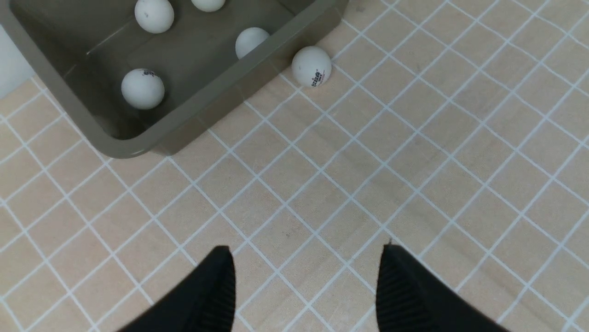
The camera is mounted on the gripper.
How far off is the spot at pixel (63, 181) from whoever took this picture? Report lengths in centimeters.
41.0cm.
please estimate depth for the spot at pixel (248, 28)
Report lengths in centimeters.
46.0cm.
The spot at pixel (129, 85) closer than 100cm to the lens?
Yes.
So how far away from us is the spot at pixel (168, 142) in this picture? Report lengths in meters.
0.371m.
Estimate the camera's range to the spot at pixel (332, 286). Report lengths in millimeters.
362mm.
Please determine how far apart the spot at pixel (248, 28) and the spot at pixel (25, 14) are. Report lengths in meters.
0.213m.
